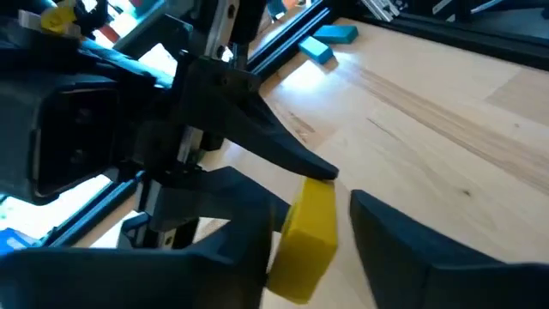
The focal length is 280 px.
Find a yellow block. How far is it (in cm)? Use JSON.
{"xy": [307, 247], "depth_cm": 8.4}
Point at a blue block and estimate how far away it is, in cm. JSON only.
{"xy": [332, 33], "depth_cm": 41.6}
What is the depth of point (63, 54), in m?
0.122
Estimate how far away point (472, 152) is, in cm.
22.2
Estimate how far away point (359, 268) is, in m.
0.217
